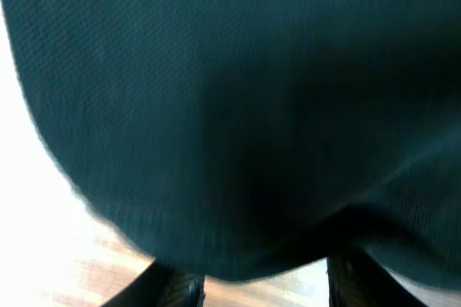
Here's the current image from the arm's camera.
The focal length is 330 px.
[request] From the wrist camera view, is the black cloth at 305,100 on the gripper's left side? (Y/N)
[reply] N
